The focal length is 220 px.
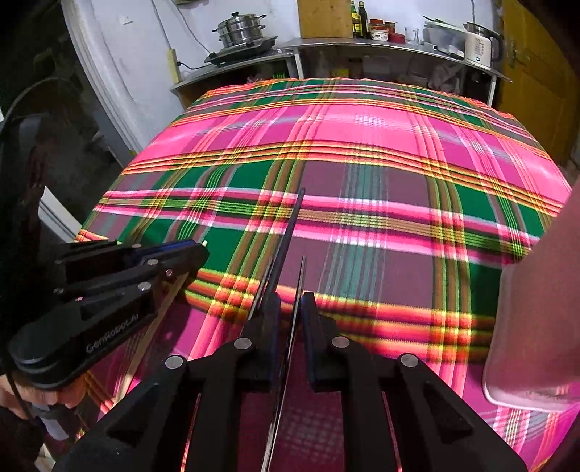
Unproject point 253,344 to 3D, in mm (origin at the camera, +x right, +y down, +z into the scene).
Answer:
(-13, 38, 77)

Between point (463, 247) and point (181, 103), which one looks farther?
point (181, 103)

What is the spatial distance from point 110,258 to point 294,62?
1.09m

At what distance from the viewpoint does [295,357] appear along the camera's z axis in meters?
0.11

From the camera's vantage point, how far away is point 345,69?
0.98 m

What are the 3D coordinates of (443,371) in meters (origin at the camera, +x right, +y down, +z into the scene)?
(0.085, 0.069, 0.085)

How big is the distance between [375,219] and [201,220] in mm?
140

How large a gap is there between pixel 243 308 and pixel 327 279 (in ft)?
0.18

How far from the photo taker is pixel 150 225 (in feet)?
0.64

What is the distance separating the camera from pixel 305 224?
0.514ft

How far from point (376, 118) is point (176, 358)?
0.911 feet

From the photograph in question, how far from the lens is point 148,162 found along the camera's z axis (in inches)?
11.15

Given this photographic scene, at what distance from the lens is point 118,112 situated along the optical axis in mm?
748

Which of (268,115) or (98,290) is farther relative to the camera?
(268,115)

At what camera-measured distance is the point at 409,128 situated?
0.20 meters

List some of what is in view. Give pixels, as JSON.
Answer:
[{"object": "pink utensil holder", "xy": [537, 327]}]

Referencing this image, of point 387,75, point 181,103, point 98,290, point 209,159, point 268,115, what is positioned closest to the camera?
point 98,290

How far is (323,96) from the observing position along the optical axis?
287 millimetres
